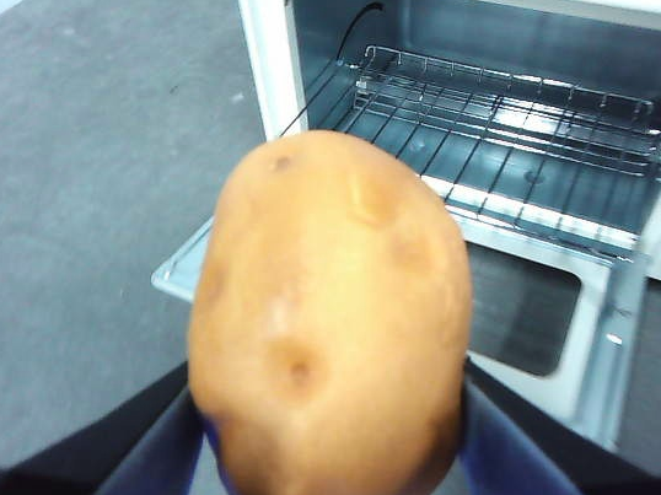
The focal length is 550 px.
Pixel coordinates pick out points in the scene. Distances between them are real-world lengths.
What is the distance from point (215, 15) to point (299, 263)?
70.0 centimetres

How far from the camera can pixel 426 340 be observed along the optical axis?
96 mm

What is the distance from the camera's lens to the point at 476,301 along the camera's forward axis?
1.311 ft

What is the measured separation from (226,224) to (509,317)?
0.33 m

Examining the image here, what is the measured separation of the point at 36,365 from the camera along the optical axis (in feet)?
1.27

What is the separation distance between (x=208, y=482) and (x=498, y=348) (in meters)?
0.20

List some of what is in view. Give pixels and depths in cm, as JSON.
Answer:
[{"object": "potato", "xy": [334, 332], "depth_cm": 8.9}]

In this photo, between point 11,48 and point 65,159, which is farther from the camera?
point 11,48

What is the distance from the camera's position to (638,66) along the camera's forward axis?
44.8 cm

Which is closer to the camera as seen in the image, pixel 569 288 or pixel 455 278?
pixel 455 278

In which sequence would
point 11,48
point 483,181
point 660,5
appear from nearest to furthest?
1. point 660,5
2. point 483,181
3. point 11,48

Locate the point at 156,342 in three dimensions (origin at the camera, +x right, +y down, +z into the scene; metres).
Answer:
(-0.124, 0.067, 0.395)

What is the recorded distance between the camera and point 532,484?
90 millimetres

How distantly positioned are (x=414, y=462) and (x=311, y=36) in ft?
1.21

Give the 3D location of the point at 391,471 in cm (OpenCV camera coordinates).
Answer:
(1.0, 3.8, 9.4)

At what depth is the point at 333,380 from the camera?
0.09 metres

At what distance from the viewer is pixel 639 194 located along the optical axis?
1.385 ft

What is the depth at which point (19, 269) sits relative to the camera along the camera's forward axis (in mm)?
450
